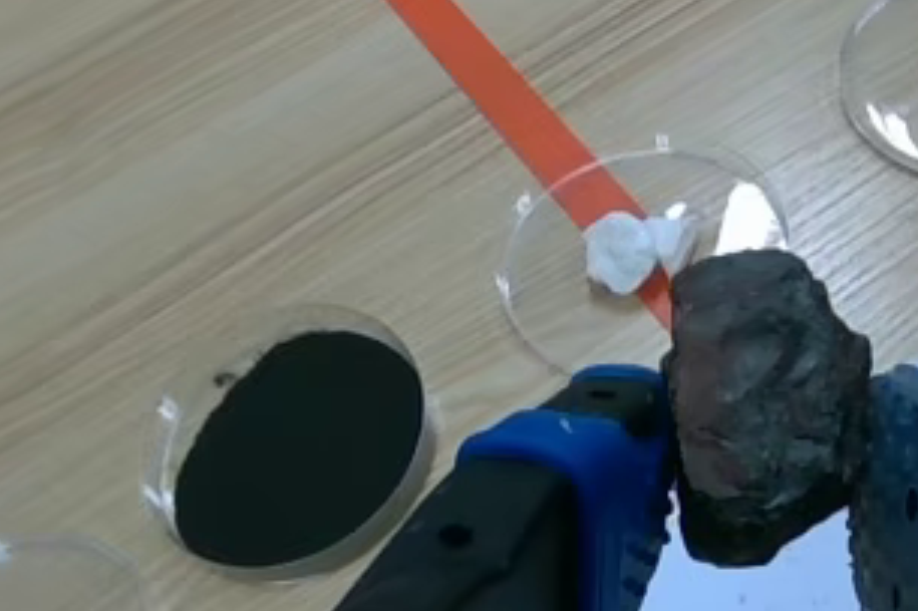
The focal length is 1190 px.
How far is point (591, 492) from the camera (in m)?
0.12
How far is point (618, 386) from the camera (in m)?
0.14
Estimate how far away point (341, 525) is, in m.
0.33
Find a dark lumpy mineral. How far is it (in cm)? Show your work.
Location: (762, 371)
Opposite edges: (755, 254), (788, 544)
Size in the image = √((788 − 755)² + (544 − 254)²) = 292 px
Physical size ≈ 3.5 cm
Distance = focal length × physical size ÷ size in the image = 1190 × 3.5 ÷ 292 = 14.3 cm
